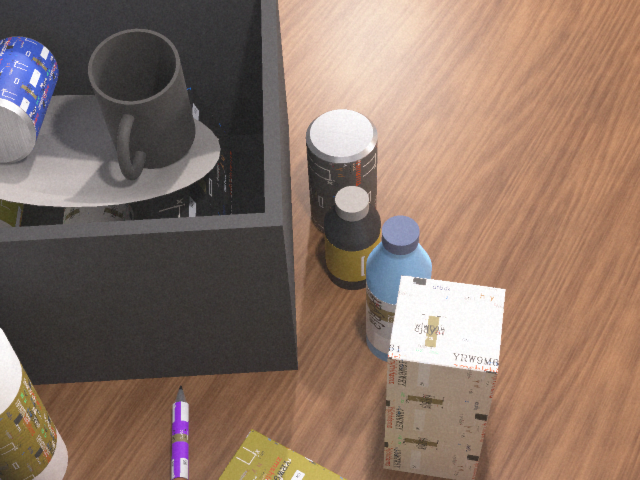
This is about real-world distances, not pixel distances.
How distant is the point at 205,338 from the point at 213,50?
29.4cm

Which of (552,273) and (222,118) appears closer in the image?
(552,273)

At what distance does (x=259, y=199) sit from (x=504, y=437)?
346 millimetres

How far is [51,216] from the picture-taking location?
3.454 ft

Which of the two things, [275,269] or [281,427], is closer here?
[275,269]

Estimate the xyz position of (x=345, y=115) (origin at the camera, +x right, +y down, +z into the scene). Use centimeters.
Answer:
(2.4, -11.5, 95.9)

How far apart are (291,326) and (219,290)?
8.2cm

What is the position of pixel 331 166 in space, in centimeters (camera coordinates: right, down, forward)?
(1.0, -6.7, 93.7)

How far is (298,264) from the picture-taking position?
1.011 meters

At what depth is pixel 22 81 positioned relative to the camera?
0.900 metres

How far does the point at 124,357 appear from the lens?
0.910 metres

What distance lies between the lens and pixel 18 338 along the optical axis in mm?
876

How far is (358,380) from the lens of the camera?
934 mm

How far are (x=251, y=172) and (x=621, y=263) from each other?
38.2 centimetres

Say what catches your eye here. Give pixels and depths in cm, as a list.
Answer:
- mug [148,120]: 85.4 cm
- bottle [350,237]: 92.8 cm

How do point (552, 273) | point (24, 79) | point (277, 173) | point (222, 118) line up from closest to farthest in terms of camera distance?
point (277, 173)
point (24, 79)
point (552, 273)
point (222, 118)

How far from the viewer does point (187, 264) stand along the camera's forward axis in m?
0.799

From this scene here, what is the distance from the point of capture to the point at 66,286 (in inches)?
32.14
